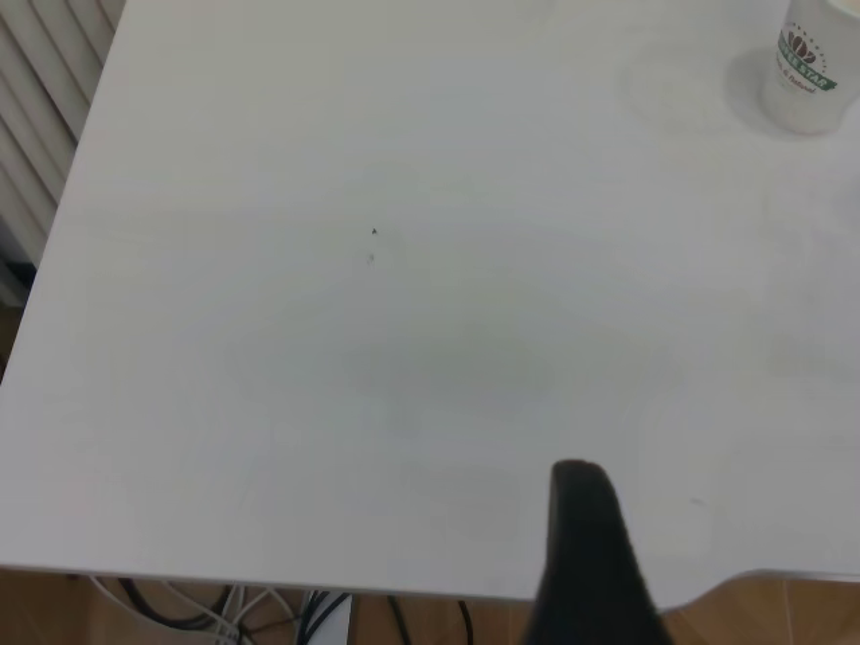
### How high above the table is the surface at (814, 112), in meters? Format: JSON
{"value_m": 0.026}

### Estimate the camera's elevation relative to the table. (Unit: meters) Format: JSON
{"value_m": 0.481}

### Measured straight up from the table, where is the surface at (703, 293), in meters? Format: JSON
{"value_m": 0.000}

